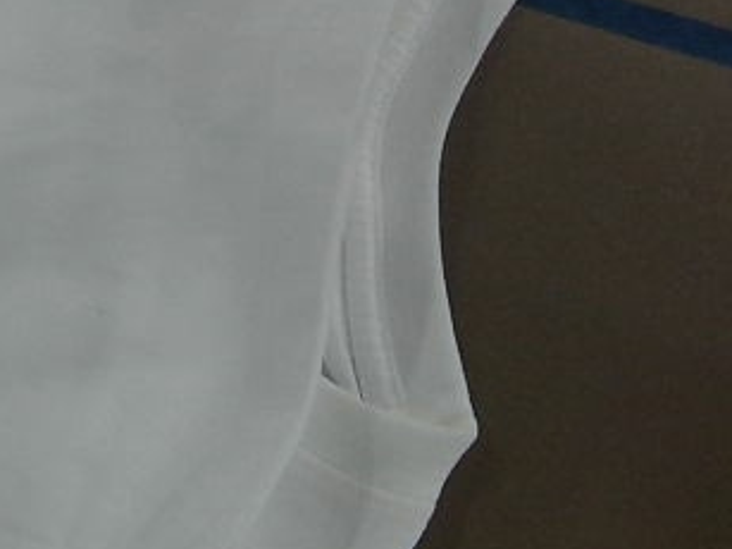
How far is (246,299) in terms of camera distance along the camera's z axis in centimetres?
30.1

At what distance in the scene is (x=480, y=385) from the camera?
0.301 metres

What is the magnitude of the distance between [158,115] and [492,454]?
131 mm

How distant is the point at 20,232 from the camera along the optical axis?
0.305m

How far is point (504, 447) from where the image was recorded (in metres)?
0.300

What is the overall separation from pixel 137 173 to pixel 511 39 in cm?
11.1

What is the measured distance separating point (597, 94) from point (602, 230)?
0.038m

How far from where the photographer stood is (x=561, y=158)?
30.8 centimetres

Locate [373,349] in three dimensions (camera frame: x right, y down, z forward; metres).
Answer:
(0.002, 0.020, 0.300)

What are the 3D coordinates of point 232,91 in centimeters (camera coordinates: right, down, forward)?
(-3.8, -5.2, 30.8)

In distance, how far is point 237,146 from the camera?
1.006 feet

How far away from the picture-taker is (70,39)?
31.2 cm

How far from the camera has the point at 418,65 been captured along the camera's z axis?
1.019 feet

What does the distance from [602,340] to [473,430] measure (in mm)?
42

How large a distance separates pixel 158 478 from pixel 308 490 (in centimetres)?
4.1

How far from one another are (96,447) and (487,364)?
0.109 metres

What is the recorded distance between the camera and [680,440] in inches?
11.80

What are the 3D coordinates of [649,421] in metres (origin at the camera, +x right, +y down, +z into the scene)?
(0.074, 0.038, 0.300)
